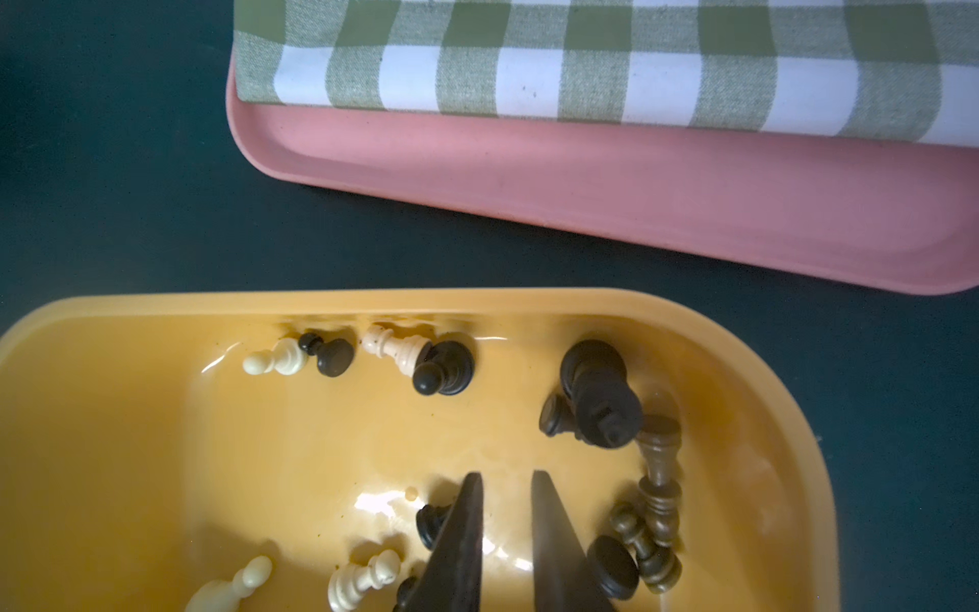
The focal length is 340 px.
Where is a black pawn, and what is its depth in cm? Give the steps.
Pixel: (334, 353)
Edge pixels: (304, 351), (351, 361)
Size in the image = √((351 − 304)² + (361 − 351)²) = 48 px
Actual size ≈ 2.2 cm
Distance from the camera = focal length × actual size ÷ size in the image = 340 × 2.2 ÷ 48 = 15.6 cm
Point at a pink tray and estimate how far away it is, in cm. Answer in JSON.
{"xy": [851, 211], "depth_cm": 12.2}
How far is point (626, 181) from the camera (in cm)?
13.3
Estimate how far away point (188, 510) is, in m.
0.161
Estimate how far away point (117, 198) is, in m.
0.190
